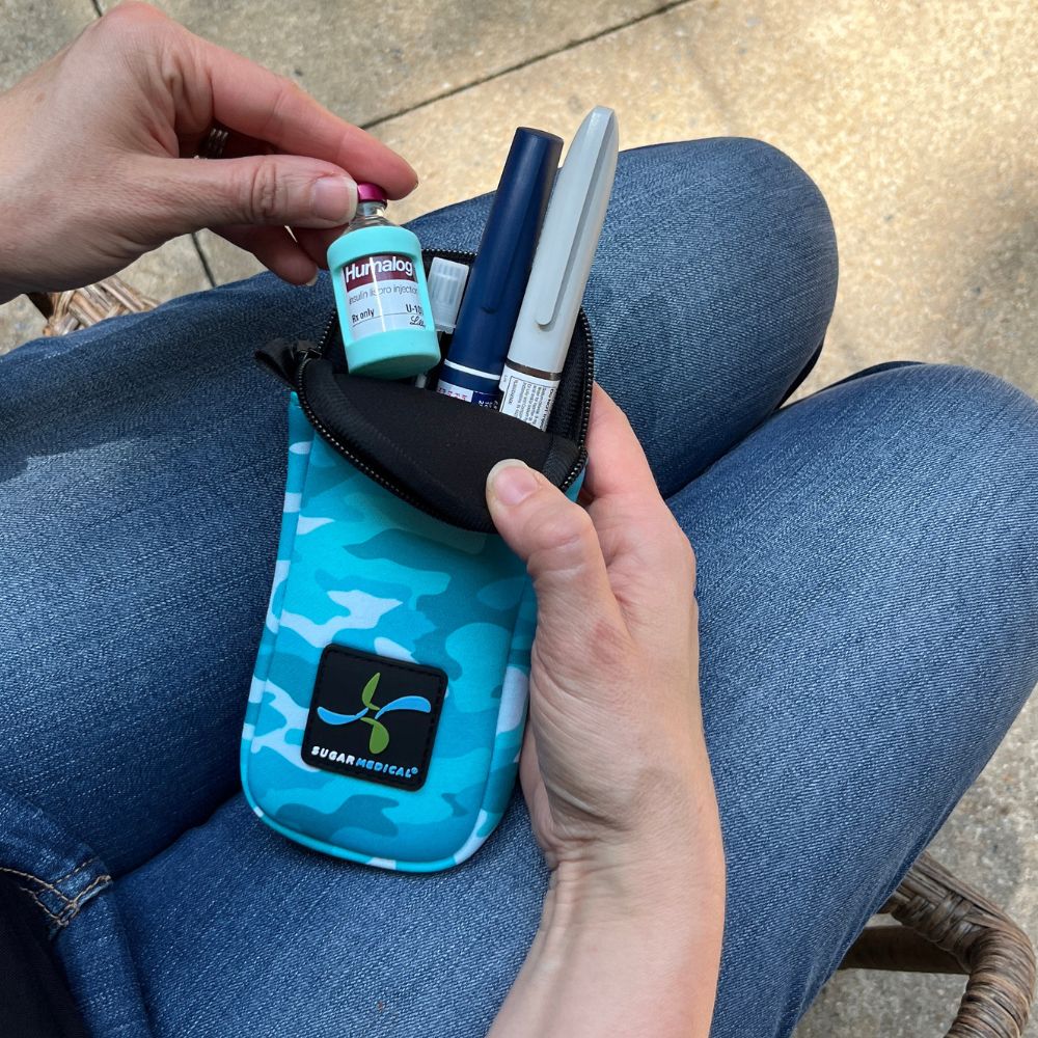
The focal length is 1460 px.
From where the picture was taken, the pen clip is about 41 cm away.
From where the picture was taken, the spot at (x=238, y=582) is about 45 cm away.
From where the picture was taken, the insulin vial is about 41 cm away.
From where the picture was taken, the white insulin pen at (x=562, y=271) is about 41 cm away.
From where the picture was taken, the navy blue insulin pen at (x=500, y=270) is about 42 cm away.
